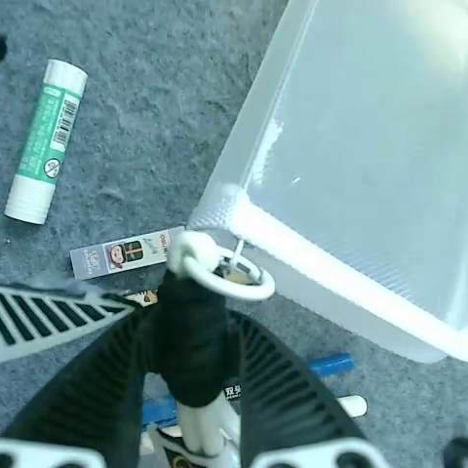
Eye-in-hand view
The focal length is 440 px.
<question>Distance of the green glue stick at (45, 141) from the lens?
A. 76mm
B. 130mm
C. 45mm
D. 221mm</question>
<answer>D</answer>
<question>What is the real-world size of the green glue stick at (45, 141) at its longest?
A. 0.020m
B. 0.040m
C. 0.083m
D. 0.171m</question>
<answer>C</answer>
